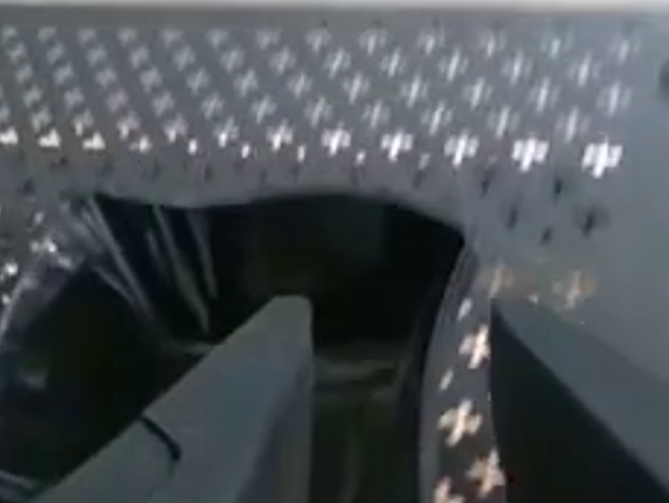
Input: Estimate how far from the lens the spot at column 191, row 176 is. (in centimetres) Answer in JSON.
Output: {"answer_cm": 24.0}
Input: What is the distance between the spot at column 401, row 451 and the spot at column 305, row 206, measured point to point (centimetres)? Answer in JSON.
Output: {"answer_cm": 4.8}
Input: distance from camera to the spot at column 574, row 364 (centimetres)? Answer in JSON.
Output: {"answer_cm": 8.7}
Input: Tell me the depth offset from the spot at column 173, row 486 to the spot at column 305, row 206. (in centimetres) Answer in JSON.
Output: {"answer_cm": 11.5}
